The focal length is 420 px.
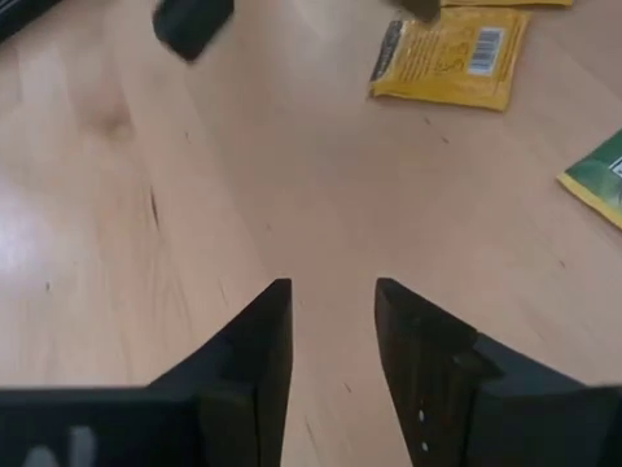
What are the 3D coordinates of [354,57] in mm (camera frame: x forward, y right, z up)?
(257, 26, 107)

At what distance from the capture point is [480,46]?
0.229 metres

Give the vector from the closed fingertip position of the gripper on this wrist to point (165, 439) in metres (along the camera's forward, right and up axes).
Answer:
(-0.075, -0.018, 0.001)

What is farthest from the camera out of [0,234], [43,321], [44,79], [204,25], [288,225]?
[44,79]

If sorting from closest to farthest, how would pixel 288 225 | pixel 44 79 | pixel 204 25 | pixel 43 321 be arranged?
pixel 204 25 < pixel 288 225 < pixel 43 321 < pixel 44 79

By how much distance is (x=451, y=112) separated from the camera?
8.79 inches

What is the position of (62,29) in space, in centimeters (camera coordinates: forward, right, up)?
(37.3, -22.9, 18.8)

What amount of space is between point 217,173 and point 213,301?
3.17 inches

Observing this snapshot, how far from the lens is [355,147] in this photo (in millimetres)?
233

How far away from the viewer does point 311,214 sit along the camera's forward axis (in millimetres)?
226

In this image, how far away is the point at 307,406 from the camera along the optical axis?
0.620 feet

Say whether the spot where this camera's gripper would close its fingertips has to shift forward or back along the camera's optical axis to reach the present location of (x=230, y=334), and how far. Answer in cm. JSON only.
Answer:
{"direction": "back", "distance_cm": 3.7}

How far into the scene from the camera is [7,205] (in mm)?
307

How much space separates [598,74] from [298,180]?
0.156 metres

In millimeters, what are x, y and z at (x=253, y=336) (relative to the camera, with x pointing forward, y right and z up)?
(73, -10, -18)

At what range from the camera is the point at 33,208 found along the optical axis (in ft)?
0.971

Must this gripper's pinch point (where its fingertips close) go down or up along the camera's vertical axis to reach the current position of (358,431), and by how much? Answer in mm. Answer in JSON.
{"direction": "down", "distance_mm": 66}

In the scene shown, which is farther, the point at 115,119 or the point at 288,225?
the point at 115,119

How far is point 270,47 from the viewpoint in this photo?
0.926ft

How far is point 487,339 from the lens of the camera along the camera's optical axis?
2.95 inches

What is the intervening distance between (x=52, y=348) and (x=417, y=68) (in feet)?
0.880

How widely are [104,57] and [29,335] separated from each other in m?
0.226

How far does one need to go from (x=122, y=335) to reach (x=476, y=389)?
0.715ft

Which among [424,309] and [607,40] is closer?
[424,309]

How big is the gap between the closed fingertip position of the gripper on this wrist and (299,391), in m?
0.100

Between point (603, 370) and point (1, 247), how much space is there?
1.182 ft
